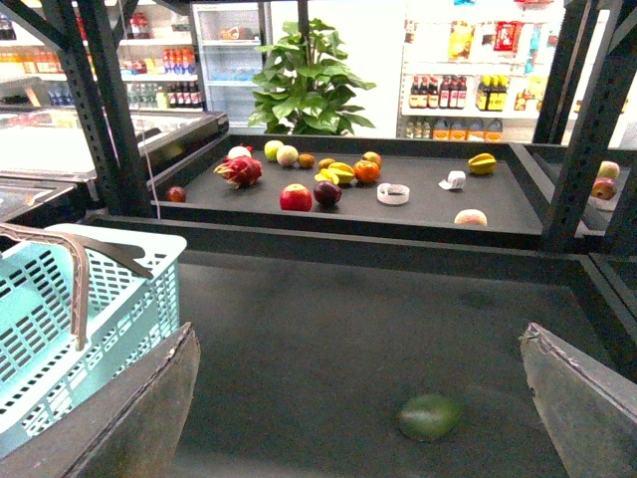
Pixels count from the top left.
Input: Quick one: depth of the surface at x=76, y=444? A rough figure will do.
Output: 0.06 m
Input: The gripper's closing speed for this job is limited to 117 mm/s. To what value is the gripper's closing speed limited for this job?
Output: The gripper's closing speed is limited to 117 mm/s.
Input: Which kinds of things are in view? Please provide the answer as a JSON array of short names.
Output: ["dark green fruit", "light-coloured basket with a brown handle", "assorted fruit", "dragon fruit", "leafy green plant", "bottles", "shelves", "dark display counter", "gripper fingers"]
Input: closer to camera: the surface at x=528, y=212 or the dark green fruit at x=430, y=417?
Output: the dark green fruit at x=430, y=417
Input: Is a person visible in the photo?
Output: No, there is no person visible in the photo.
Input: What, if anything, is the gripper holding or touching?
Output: Nothing.
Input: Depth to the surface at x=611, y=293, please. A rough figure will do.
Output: 0.70 m
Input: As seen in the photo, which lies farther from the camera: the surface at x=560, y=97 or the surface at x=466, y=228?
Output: the surface at x=560, y=97
